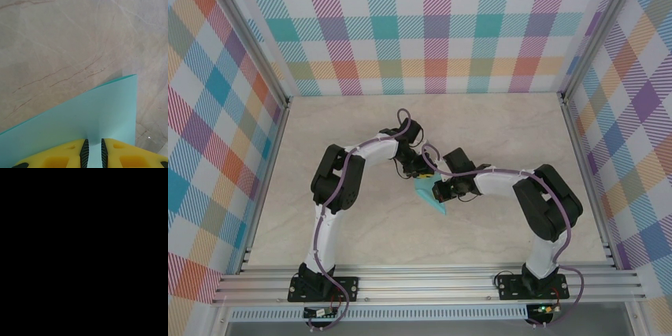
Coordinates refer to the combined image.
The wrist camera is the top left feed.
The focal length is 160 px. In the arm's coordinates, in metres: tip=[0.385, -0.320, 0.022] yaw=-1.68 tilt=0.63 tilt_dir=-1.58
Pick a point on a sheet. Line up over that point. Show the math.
Sheet: pixel (102, 110)
Going straight down, the gripper lands at: (91, 144)
Offset right in the image ≈ 0.008 m
Offset up in the image ≈ 0.021 m
Image right, in the arm's axes = (cos(yaw), sin(yaw)) = (cos(-1.68), sin(-1.68)) = (-0.109, -0.994)
Image up, in the arm's axes = (-sin(yaw), cos(yaw)) = (0.994, -0.109)
Move = offset right * image right + offset up * image up = 0.008 * (-0.109, -0.994) + 0.021 * (0.994, -0.109) = (0.020, -0.010) m
Goal = tip + move = (0.385, -0.320) + (0.020, -0.010) = (0.405, -0.330) m
Length of the move = sqrt(0.020^2 + (-0.010)^2) = 0.022 m
Lined up before moving (within 0.02 m)? 0.022 >= 0.02, so no
